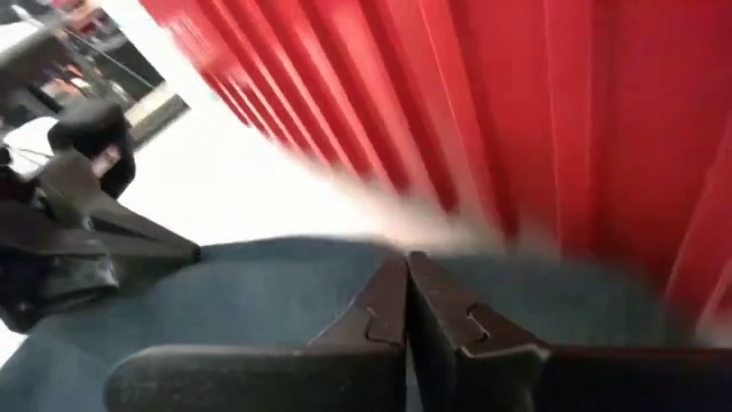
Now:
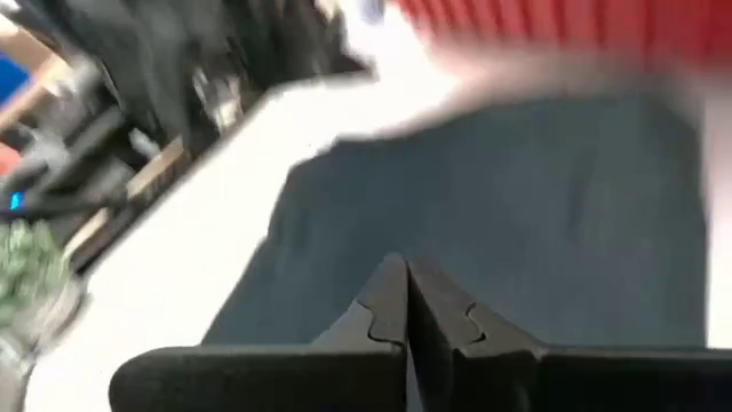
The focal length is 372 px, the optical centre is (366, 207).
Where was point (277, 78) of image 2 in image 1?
out of view
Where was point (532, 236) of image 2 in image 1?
out of view
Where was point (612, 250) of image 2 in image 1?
out of view
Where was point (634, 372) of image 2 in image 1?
on the gripper
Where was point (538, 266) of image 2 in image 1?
out of view
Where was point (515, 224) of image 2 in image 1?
out of view
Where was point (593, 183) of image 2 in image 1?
out of view
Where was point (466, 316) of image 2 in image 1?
on the gripper
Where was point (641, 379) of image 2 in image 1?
on the gripper
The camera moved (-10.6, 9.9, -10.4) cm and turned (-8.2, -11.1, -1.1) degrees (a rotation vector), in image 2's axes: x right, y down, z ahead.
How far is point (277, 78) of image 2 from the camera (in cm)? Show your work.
Same point in image 1: out of view, so can't triangulate
Estimated depth ~ 25.0 cm
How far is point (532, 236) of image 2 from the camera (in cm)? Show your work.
Same point in image 1: out of view, so can't triangulate
Estimated depth ~ 26.0 cm
